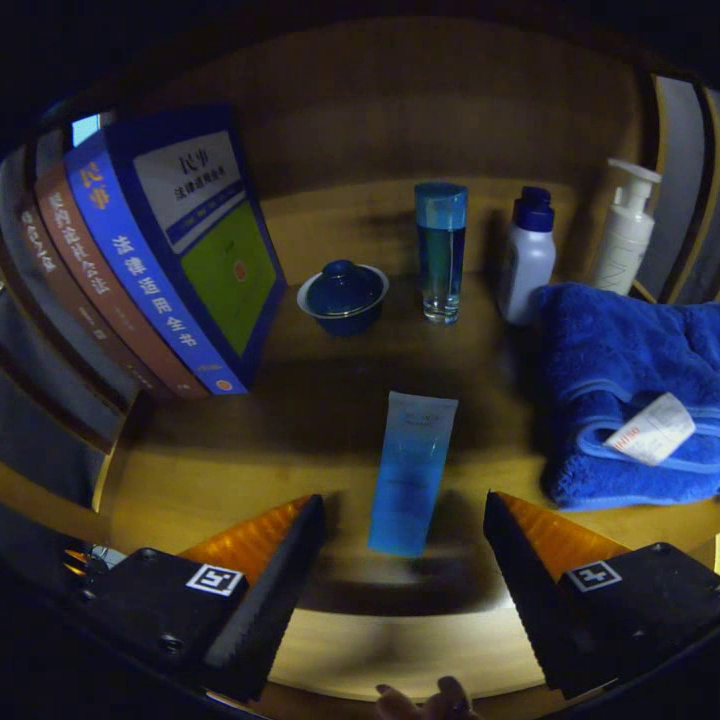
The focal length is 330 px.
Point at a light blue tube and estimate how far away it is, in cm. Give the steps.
Position in the image: (418, 426)
Edges: (380, 470), (440, 479)
Size in the image = √((440 - 380)² + (479 - 470)²) = 61 px
Actual size ≈ 3.7 cm
Distance from the camera = focal length · actual size / size in the image = 330 · 3.7 / 61 = 20.0 cm
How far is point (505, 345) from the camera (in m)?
0.260
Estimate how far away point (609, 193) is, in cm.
23.5
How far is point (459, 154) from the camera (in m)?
0.224
